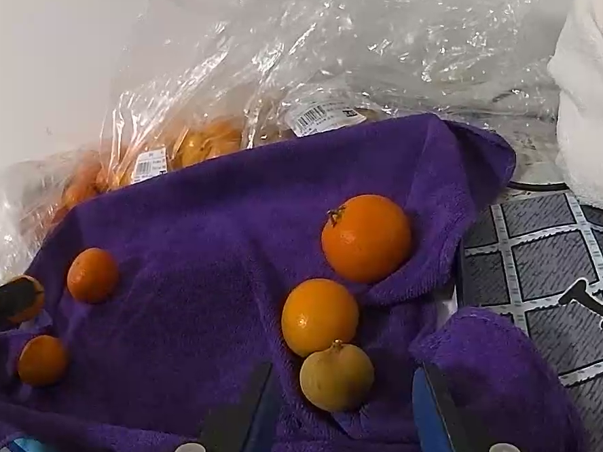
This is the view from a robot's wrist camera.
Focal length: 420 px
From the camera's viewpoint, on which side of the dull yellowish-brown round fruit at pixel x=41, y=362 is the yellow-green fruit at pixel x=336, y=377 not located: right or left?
Left.
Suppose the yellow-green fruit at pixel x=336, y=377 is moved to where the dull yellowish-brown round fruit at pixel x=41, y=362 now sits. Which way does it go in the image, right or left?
Left.
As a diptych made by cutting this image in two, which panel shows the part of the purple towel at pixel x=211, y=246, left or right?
Left.
